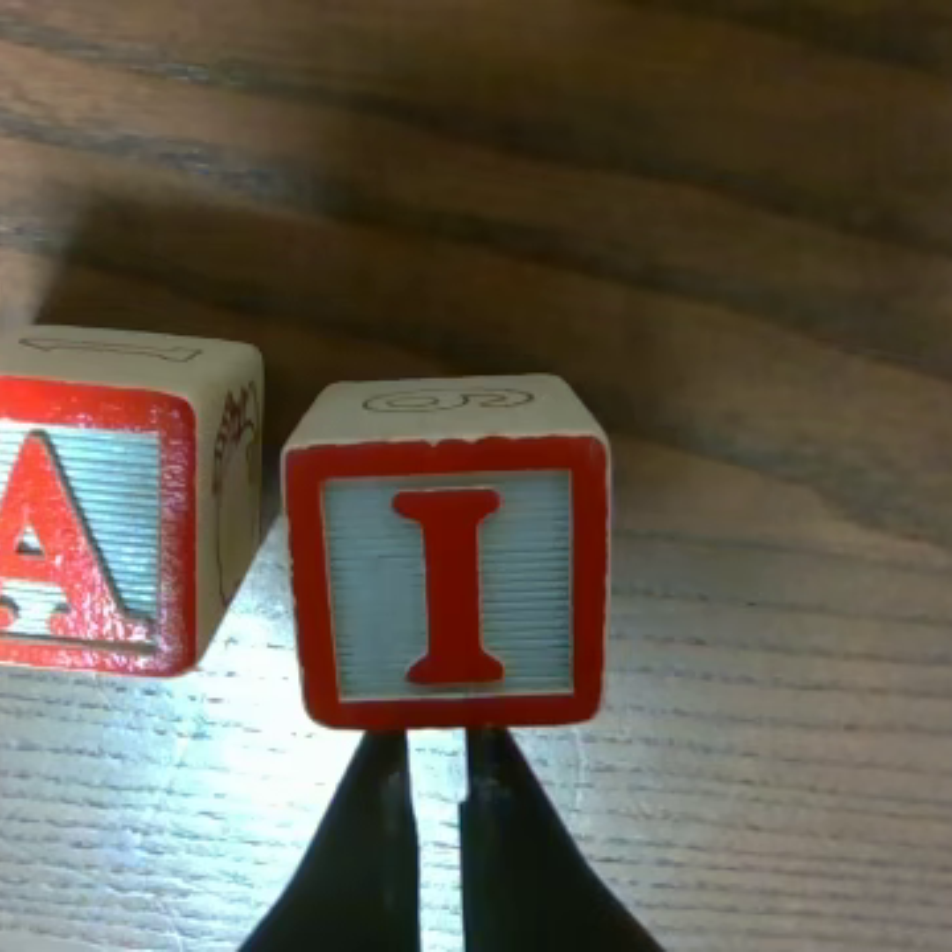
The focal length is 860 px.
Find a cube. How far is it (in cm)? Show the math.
Pixel: (448, 472)
Endpoints: (291, 558), (606, 547)
Apparent span = sqrt((606 - 291)^2 + (558 - 547)^2) = 315 px
True span: about 2.9 cm
Depth = focal length * true span / apparent span = 860 * 2.9 / 315 = 7.9 cm
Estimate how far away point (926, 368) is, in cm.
10.3
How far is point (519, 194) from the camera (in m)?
0.099
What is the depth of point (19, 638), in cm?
8.3
